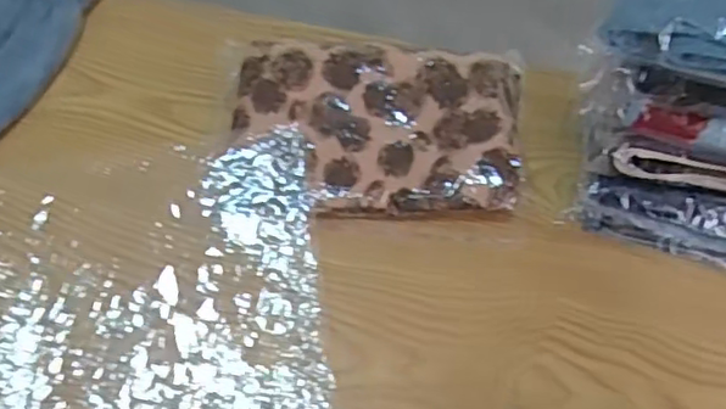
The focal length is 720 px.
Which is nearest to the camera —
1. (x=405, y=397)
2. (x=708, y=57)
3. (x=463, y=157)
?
(x=708, y=57)

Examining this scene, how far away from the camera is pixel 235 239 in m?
0.594

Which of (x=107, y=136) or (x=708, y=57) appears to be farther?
(x=107, y=136)

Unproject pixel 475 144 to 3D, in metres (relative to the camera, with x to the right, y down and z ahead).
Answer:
(0.096, -0.052, 0.620)

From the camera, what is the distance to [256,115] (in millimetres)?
638

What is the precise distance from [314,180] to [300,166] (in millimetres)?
17

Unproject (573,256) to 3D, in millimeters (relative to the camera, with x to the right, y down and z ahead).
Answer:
(176, 43, 606)

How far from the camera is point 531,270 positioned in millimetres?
601

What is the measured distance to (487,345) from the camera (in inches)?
22.51

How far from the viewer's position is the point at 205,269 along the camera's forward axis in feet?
1.937

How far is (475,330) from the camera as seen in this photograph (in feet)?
1.894

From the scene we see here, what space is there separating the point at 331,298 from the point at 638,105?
0.271 meters

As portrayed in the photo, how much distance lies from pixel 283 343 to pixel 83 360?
156 millimetres

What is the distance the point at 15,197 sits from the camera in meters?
0.616

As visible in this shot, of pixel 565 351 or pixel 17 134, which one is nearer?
pixel 565 351

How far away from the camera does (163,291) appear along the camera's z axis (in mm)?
584

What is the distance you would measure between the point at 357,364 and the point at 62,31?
432 millimetres

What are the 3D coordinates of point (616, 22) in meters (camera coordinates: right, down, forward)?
(0.162, -0.116, 0.463)

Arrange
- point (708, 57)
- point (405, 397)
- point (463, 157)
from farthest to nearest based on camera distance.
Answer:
point (463, 157) → point (405, 397) → point (708, 57)

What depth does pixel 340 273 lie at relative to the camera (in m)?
0.589

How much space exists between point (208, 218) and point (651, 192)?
35.5 cm

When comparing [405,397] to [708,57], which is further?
[405,397]

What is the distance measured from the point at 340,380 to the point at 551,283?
191 mm
